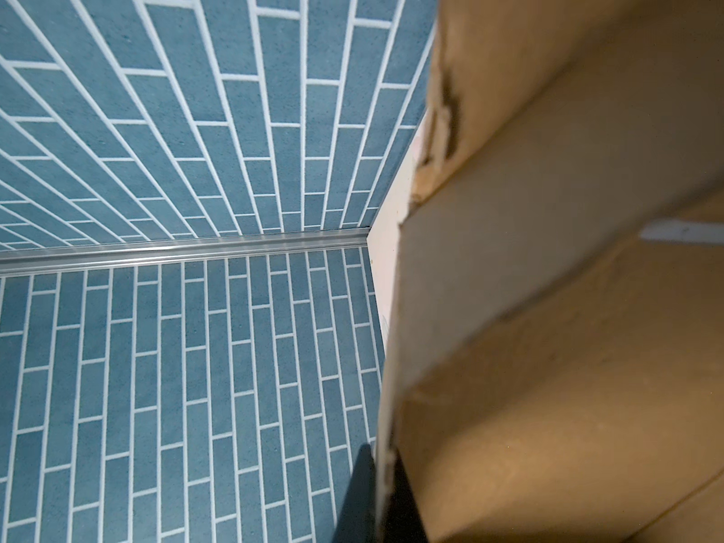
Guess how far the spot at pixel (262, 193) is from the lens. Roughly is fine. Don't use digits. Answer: Five hundred twenty-two millimetres
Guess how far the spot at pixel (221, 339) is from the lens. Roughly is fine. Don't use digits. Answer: Six hundred eleven millimetres
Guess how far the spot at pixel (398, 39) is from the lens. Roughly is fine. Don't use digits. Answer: Three hundred six millimetres
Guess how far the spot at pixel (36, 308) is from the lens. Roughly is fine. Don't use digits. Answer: Five hundred seventy-three millimetres
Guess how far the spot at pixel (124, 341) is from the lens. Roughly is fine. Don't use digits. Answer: Five hundred eighty-one millimetres
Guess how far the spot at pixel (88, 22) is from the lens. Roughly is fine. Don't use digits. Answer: Two hundred sixty millimetres
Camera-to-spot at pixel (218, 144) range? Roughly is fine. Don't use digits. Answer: Four hundred one millimetres
